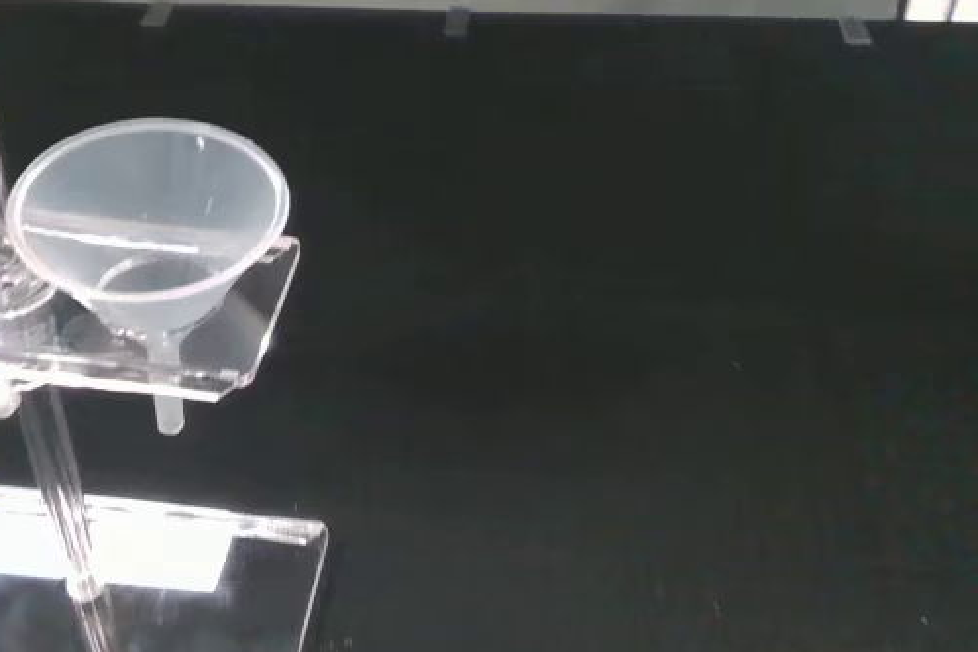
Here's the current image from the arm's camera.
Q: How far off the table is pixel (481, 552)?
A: 0.0 centimetres
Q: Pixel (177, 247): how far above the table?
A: 18.4 centimetres
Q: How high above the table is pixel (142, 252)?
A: 18.2 centimetres
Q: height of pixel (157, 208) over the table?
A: 19.5 centimetres
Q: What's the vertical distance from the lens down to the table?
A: 43.7 centimetres
